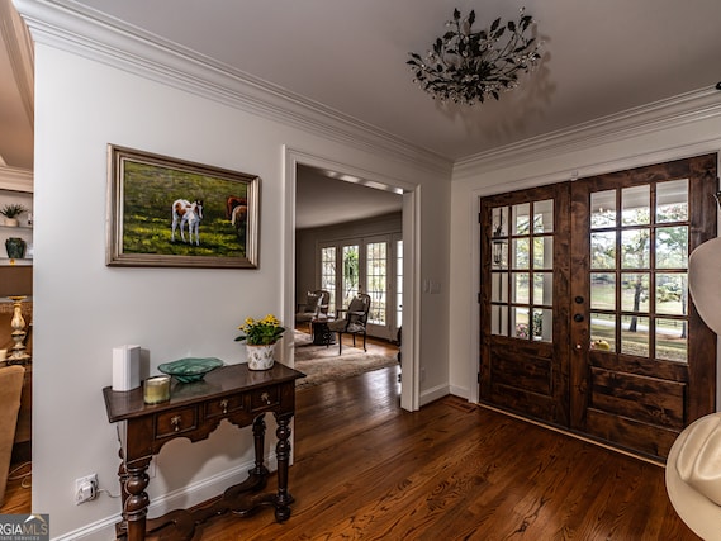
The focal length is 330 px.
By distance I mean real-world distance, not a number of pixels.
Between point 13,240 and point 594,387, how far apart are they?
19.2ft

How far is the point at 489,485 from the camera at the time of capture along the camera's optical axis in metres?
2.01

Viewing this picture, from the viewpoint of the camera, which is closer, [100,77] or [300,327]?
[100,77]

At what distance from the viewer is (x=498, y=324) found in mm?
3108

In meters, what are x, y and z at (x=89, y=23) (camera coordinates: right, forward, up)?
(-1.24, 1.55, 1.13)

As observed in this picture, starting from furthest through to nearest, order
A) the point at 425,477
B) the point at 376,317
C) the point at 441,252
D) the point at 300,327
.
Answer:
the point at 300,327, the point at 376,317, the point at 441,252, the point at 425,477

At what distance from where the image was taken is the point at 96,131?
5.34 feet

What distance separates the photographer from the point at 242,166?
209 centimetres

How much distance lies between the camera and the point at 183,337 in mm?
1870

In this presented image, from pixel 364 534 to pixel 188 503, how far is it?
101cm

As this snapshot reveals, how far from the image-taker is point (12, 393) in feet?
6.04

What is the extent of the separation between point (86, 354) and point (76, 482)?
59cm

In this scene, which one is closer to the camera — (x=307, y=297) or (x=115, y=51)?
(x=115, y=51)

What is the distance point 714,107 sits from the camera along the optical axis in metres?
2.01

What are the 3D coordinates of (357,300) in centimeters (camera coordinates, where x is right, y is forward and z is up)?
(-3, 605, -57)

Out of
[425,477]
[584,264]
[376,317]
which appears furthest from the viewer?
[376,317]

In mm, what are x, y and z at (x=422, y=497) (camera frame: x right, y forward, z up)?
(374, 1926, -1350)

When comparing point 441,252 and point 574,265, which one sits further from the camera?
point 441,252

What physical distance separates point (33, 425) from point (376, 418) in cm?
229

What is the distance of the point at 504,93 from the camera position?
2.09 meters

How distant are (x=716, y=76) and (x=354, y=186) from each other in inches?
134

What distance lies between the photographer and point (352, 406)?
3298 mm

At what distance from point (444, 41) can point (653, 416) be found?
2.80m
